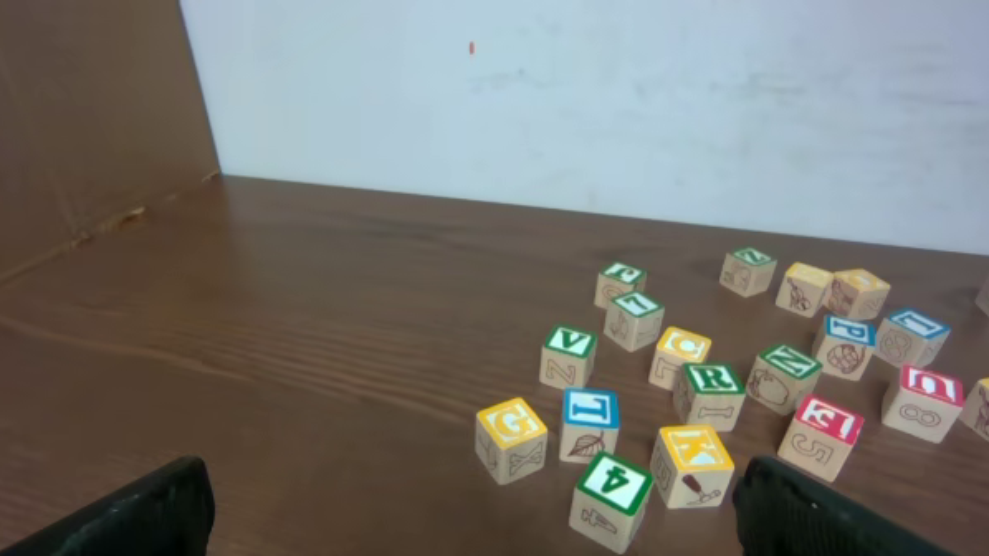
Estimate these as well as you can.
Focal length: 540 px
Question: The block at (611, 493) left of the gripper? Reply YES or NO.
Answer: NO.

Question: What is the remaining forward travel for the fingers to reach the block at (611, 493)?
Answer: 0.119 meters.

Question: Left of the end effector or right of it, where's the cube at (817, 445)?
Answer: Right.

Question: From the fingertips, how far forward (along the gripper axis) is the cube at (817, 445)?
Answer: 0.157 meters.

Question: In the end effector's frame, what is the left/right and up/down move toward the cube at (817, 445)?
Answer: Right by 0.191 meters, down by 0.129 meters.

